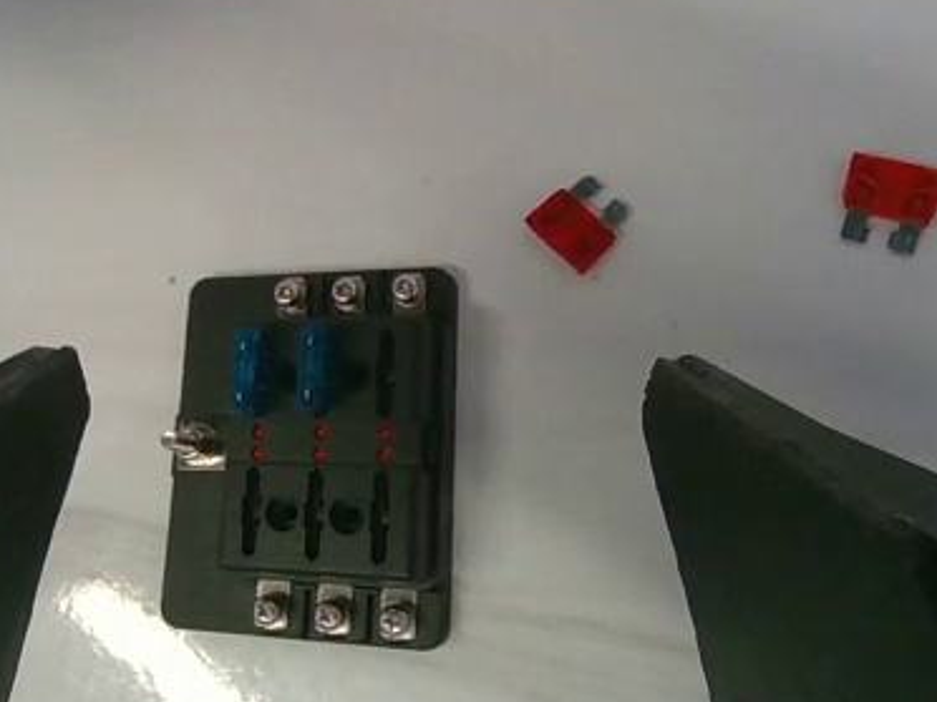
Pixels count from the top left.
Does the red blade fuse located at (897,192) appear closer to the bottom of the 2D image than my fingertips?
no
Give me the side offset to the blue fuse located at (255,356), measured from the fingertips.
left: 2.2 centimeters
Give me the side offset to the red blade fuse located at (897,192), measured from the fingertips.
right: 11.4 centimeters
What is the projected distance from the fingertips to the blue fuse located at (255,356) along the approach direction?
4.2 centimeters
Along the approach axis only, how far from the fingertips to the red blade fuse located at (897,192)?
6.1 centimeters
